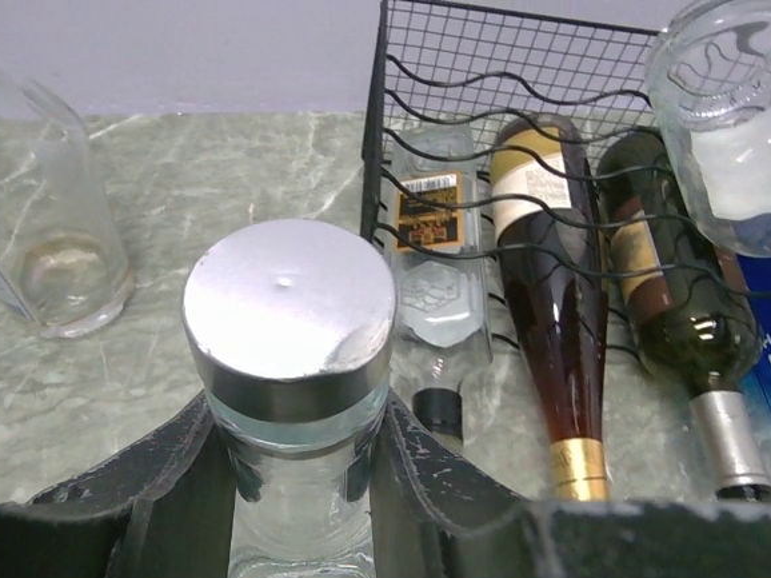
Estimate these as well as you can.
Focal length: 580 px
[INFO] distant one of the silver cap at pixel <290, 299>, the labelled bottle at pixel <442, 343>: The labelled bottle.
[INFO] the silver cap at pixel <290, 299> width: 3 cm.
